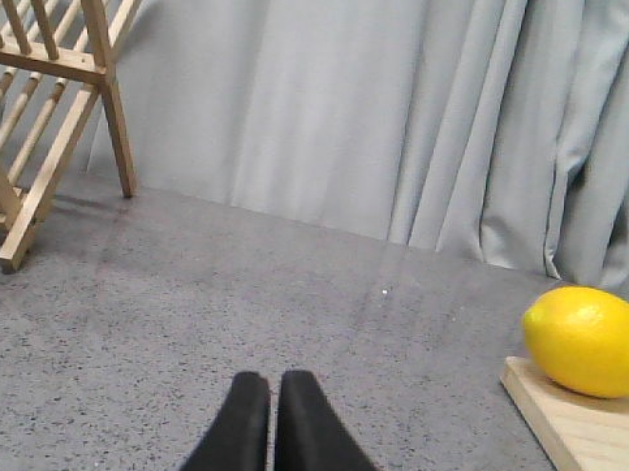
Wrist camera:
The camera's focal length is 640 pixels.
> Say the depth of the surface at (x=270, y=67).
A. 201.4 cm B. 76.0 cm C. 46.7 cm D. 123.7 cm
B.
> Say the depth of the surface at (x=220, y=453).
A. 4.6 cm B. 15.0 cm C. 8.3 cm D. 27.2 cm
C.
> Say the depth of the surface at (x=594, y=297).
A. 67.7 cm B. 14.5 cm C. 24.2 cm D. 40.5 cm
D.
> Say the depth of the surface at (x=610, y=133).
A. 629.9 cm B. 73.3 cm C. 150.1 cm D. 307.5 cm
B.
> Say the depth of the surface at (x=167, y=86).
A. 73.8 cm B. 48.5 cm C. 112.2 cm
A.
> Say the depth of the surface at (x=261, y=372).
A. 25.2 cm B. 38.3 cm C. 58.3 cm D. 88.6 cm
B.
